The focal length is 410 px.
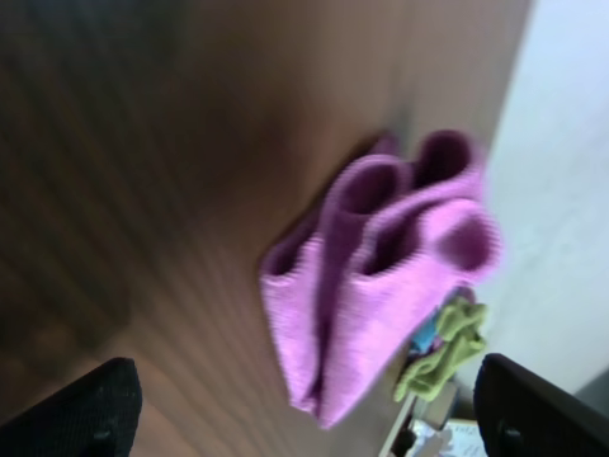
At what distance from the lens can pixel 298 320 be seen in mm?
178

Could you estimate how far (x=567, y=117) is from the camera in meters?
0.552

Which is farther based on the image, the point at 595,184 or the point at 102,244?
the point at 595,184

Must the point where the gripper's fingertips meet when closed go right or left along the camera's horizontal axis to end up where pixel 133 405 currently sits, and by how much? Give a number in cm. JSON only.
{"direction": "left", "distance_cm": 3.8}

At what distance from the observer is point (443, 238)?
0.186 meters

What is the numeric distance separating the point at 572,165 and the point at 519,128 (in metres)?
0.098

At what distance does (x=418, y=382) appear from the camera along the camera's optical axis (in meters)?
0.734

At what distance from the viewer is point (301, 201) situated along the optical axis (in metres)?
0.169

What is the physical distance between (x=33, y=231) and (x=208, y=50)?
0.186 feet

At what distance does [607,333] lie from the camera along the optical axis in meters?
0.848

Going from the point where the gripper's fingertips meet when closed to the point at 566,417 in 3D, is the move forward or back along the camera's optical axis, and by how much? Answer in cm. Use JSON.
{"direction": "back", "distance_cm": 3.2}

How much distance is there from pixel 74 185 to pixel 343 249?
10.8 centimetres

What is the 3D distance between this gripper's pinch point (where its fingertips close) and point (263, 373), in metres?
0.120

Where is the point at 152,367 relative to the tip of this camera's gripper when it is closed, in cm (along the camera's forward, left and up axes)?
(3.4, 4.6, -1.0)

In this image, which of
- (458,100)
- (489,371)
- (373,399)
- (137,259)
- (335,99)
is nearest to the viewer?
(489,371)

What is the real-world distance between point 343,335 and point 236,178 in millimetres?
88

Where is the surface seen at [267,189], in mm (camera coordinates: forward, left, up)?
(145, 13, 14)

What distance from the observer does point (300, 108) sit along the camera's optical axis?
142mm

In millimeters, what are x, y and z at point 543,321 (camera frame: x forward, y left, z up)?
(918, -535, -208)

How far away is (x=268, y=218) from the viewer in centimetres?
15.3

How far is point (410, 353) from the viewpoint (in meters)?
0.724

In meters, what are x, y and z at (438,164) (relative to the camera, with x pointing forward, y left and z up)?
(0.198, -0.064, 0.031)

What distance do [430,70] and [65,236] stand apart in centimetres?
21.8

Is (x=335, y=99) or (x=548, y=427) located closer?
(x=548, y=427)

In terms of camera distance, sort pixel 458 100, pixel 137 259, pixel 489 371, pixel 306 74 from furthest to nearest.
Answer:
pixel 458 100
pixel 306 74
pixel 137 259
pixel 489 371

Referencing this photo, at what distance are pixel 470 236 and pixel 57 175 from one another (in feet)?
0.542

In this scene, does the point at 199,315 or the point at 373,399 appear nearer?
the point at 199,315
